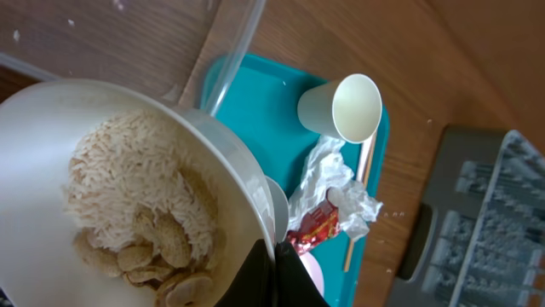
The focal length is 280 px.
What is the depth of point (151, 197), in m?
0.12
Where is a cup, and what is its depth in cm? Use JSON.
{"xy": [329, 119], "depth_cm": 30.6}
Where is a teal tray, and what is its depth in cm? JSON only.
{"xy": [258, 110], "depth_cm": 34.2}
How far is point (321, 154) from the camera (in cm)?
37.4
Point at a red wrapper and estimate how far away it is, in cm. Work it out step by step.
Location: (318, 229)
Edges: (305, 215), (325, 240)
Size in pixels = √((325 - 305)² + (240 - 215)²) = 32 px
Actual size ≈ 4.1 cm
Depth = focal length × actual size / size in pixels = 280 × 4.1 / 32 = 35.9 cm
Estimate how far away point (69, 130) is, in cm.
10.5
